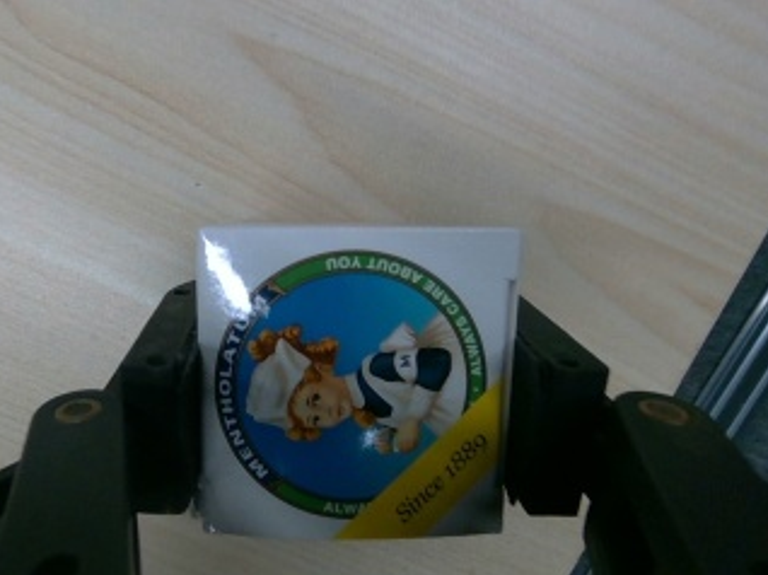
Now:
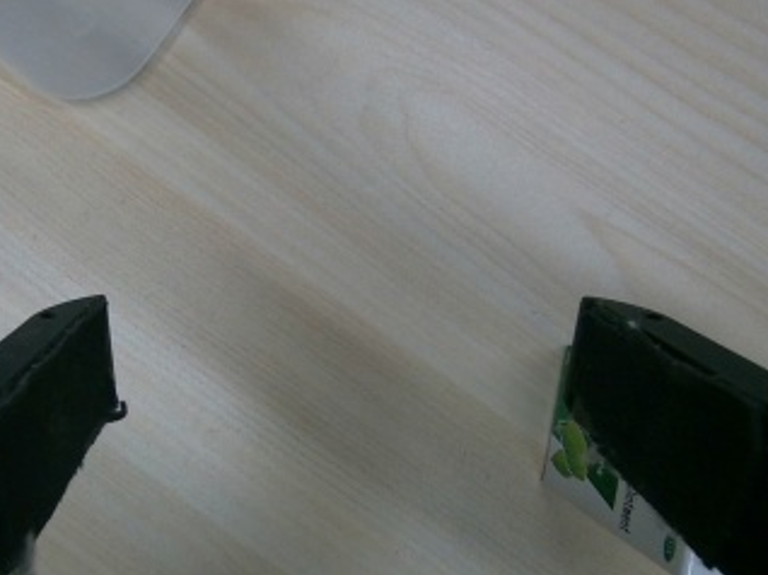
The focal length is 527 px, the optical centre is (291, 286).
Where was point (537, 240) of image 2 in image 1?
[185, 87]
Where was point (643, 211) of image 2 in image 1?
[318, 21]
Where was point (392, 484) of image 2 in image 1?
hidden
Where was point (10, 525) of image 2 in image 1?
on the gripper
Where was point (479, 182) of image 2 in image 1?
[93, 20]
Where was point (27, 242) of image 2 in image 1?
out of view
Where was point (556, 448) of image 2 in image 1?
hidden
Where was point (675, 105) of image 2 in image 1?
out of view
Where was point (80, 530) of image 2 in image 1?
out of view
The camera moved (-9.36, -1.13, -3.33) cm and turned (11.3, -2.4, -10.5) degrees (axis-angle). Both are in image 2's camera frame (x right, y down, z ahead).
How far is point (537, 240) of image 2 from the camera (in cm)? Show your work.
Same point in image 1: (185, 87)
Lens distortion: small
With the camera's turn undone = (185, 87) rotated by (-11.3, 2.4, 10.5) degrees = (239, 186)
Parallax in x = 239 - 537 = -298 px
Pixels from centre = 239 - 291 = -52 px
Depth = (focal length · move right - pixels from centre · move ahead) / parallax = (527 · (-9.36) - (-52) · (-3.33)) / (-298) = (-4932.72 - 173.16) / (-298) = -5105.88 / (-298) = 17.1 cm
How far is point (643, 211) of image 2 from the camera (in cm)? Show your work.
Same point in image 1: (318, 21)
Lens distortion: small
With the camera's turn undone = (318, 21) rotated by (-11.3, 2.4, 10.5) degrees = (373, 150)
Parallax in x = 373 - 643 = -270 px
Pixels from centre = 373 - 291 = 82 px
Depth = (focal length · move right - pixels from centre · move ahead) / parallax = (527 · (-9.36) - 82 · (-3.33)) / (-270) = (-4932.72 - (-273.06)) / (-270) = -4659.66 / (-270) = 17.3 cm
